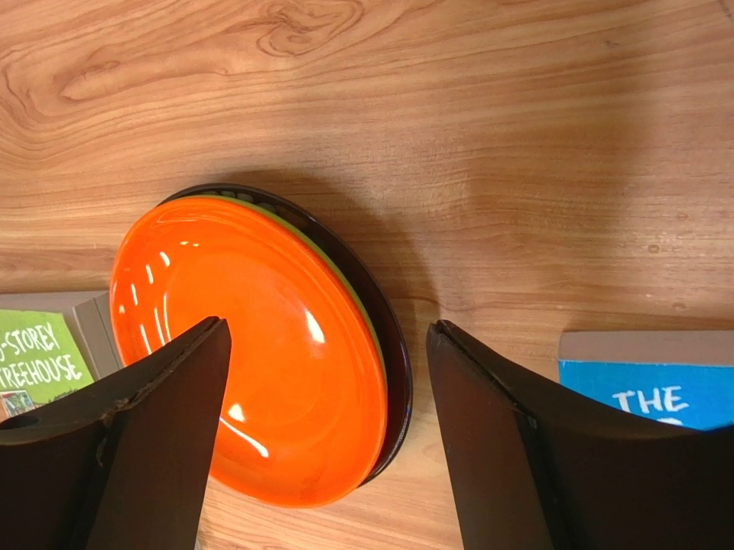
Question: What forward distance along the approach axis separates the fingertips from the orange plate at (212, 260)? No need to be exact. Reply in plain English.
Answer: About 6cm, forward only.

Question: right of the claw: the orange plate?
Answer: no

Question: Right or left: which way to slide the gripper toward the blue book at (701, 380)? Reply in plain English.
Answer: Confirmed: right.

